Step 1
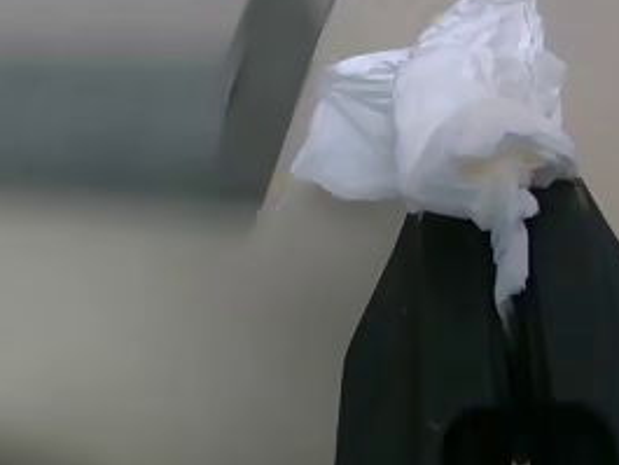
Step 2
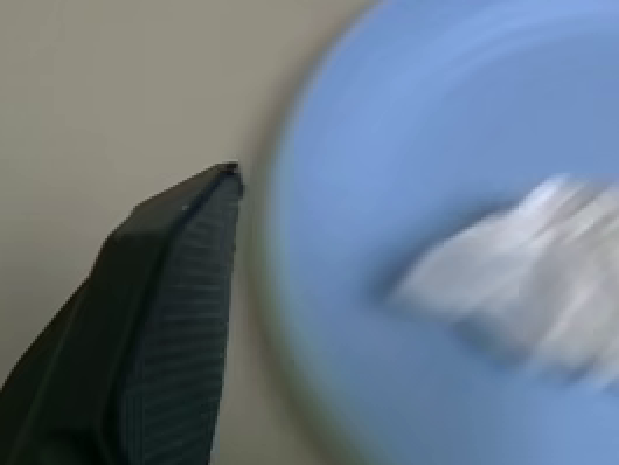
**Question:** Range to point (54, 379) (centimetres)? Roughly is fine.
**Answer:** 9

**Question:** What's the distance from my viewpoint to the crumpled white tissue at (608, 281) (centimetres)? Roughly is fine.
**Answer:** 21

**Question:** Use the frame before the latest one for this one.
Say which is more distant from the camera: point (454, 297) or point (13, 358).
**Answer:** point (13, 358)

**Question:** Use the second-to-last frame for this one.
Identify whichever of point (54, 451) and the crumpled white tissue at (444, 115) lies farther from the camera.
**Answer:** point (54, 451)

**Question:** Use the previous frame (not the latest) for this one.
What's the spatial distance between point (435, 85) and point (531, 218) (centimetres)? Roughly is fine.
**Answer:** 2

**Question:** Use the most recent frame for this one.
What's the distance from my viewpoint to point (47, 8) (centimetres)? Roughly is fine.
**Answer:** 28

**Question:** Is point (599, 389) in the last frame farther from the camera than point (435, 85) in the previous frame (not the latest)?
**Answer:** yes

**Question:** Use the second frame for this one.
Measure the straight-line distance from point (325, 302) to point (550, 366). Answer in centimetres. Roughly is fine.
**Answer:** 6

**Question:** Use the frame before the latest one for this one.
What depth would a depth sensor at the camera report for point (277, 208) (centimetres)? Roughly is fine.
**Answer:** 18

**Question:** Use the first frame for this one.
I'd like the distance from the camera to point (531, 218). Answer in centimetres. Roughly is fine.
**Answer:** 10

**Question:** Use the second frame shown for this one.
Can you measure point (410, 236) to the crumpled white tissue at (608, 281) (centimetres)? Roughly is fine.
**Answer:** 5

